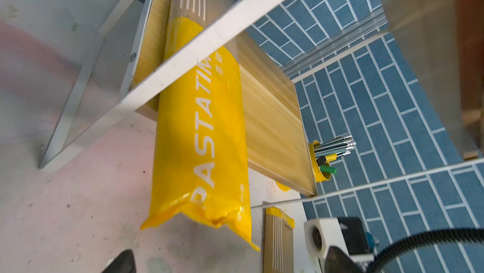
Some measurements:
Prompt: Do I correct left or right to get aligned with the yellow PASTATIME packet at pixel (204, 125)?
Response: Left.

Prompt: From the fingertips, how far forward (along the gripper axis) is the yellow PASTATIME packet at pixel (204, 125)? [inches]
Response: Approx. 3.2 inches.

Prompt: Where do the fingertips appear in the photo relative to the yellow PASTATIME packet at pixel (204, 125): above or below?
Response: Below.

